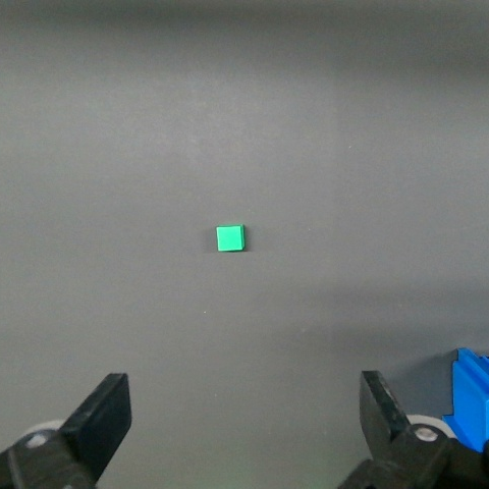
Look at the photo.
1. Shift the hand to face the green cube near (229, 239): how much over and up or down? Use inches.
left: 2.0in; up: 1.5in
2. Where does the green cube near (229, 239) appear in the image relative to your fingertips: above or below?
above
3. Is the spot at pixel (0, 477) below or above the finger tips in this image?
below
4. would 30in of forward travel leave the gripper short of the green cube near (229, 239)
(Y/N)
N
